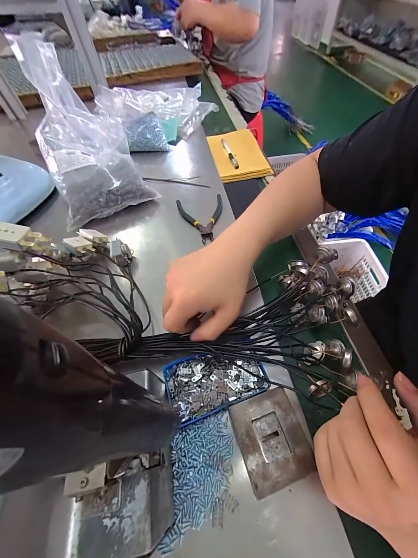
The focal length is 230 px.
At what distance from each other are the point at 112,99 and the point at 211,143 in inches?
9.97

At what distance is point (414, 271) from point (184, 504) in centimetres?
35.9

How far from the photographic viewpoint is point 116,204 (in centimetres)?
47.5

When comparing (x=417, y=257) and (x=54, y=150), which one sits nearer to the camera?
(x=417, y=257)

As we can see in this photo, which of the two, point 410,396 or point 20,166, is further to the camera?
point 20,166

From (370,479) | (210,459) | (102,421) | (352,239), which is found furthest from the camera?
(352,239)

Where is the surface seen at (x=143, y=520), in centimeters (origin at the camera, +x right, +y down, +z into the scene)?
(-4.3, 16.7, 15.2)

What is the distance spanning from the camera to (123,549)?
0.476ft

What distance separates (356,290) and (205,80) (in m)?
1.119

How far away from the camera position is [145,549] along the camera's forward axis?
5.62 inches

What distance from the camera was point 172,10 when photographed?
5.523 feet

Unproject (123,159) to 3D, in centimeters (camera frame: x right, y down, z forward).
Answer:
(-16.7, -23.7, 50.2)

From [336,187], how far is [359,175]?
30 millimetres

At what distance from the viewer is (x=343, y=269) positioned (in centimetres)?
109.6

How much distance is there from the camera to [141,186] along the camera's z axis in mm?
478

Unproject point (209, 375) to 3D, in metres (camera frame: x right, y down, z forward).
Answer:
(0.003, 0.117, 0.267)

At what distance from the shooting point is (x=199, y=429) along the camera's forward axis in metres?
0.241

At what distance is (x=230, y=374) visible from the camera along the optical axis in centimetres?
26.8

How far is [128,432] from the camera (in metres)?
0.107

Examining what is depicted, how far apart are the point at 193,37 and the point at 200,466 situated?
1.638m

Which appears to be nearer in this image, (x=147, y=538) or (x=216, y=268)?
(x=147, y=538)

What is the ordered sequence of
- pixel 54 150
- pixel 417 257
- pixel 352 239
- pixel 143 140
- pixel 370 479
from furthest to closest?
pixel 352 239 > pixel 143 140 > pixel 54 150 > pixel 417 257 > pixel 370 479

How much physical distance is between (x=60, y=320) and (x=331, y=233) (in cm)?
107.1
